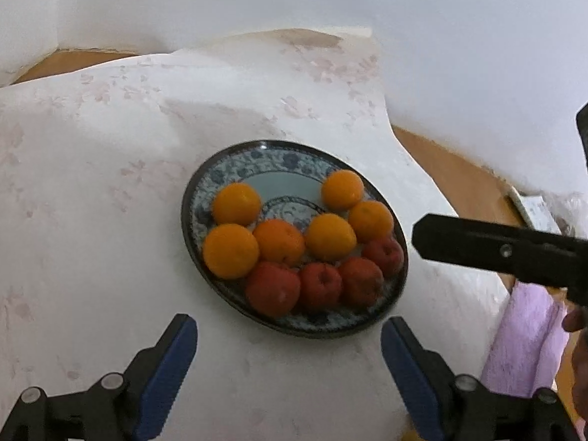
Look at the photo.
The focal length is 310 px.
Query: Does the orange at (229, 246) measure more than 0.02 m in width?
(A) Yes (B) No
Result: A
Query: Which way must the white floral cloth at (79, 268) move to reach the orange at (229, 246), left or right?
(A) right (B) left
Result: A
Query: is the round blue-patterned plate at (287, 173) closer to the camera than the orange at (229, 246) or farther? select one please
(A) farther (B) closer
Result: A
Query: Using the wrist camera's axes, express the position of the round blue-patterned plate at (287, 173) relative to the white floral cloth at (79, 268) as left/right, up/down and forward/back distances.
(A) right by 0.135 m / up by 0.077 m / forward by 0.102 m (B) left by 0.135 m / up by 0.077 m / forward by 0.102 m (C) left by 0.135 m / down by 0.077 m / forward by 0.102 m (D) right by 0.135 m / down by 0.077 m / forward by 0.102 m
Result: A
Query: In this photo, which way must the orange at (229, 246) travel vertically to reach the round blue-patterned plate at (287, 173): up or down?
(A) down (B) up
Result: B
